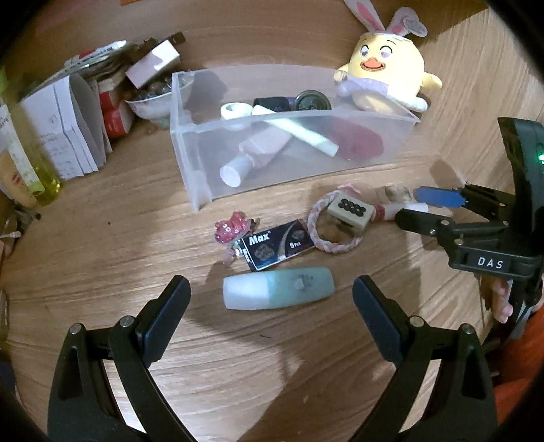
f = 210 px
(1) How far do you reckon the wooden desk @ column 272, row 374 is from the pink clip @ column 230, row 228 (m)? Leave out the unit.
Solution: 0.107
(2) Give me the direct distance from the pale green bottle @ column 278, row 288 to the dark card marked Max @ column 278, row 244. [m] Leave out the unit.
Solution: 0.036
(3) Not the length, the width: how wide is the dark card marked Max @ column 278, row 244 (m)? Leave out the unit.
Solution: 0.027
